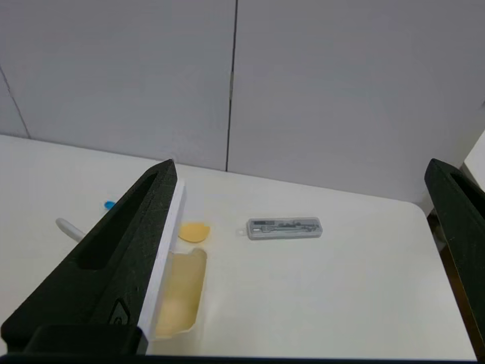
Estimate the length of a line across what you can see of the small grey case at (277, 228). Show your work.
True size ≈ 13.3 cm
Opposite edges: (246, 229), (322, 227)
Apparent size = √((322 - 246)² + (229 - 227)²) = 76 px
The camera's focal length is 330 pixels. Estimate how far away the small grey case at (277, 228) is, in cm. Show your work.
Depth = focal length × true size / apparent size = 330 × 13.3 / 76 = 57.8 cm
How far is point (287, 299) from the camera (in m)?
0.481
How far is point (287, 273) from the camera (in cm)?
51.5
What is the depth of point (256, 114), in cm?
57.1
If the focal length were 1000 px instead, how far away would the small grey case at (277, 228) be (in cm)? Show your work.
Depth = focal length × true size / apparent size = 1000 × 13.3 / 76 = 175.0 cm
